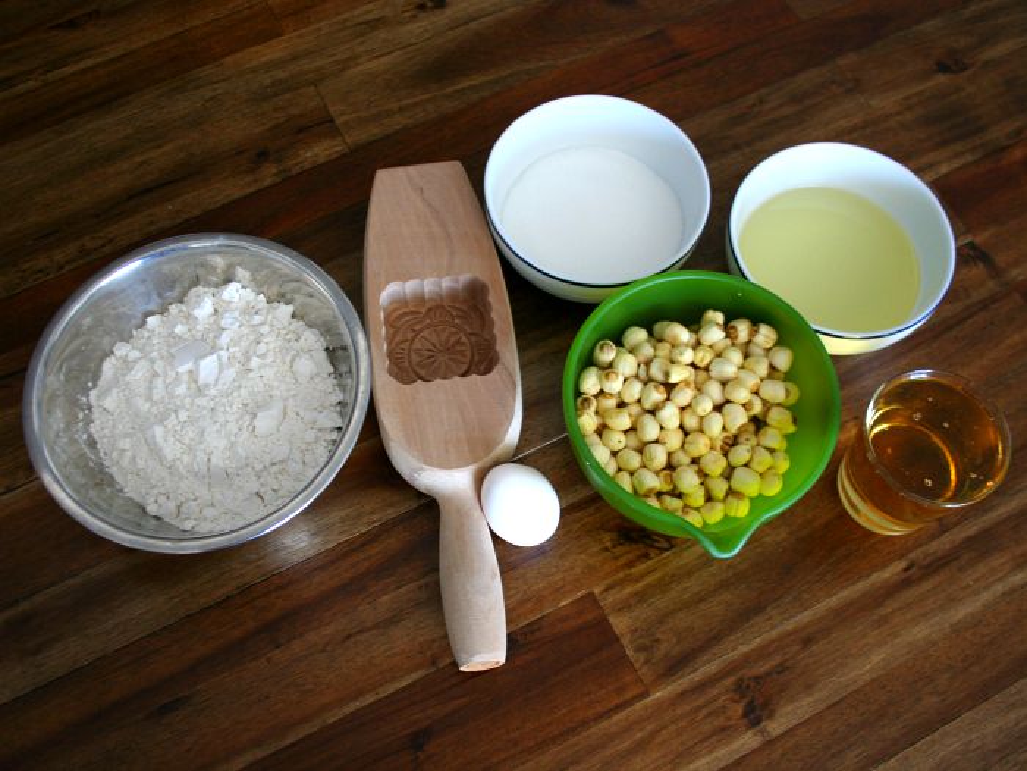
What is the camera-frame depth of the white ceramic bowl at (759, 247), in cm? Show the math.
Opposite edges: (727, 248), (956, 248)
Actual span across the view ≈ 21.9 cm
Apparent span = 956 - 727 = 229 px
Focal length ≈ 920 px
Distance from the camera = focal length × actual span / apparent span = 920 × 21.9 / 229 = 88.0 cm
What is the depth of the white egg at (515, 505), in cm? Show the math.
Opposite edges: (520, 463), (520, 547)
Actual span across the view ≈ 6.8 cm
Apparent span = 547 - 463 = 84 px
Distance from the camera = focal length × actual span / apparent span = 920 × 6.8 / 84 = 74.5 cm
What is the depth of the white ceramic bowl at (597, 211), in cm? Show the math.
Opposite edges: (483, 199), (711, 199)
Actual span across the view ≈ 21.9 cm
Apparent span = 711 - 483 = 228 px
Distance from the camera = focal length × actual span / apparent span = 920 × 21.9 / 228 = 88.4 cm
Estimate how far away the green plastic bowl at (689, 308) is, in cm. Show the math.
Opposite edges: (711, 271), (711, 555)
Actual span across the view ≈ 24.2 cm
Apparent span = 555 - 271 = 284 px
Distance from the camera = focal length × actual span / apparent span = 920 × 24.2 / 284 = 78.4 cm
